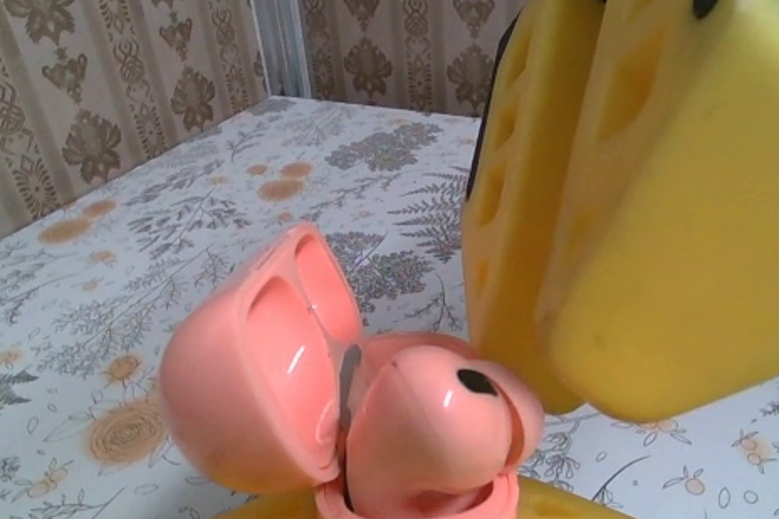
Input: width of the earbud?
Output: 0.7 inches
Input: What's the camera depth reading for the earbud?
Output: 2.4 inches
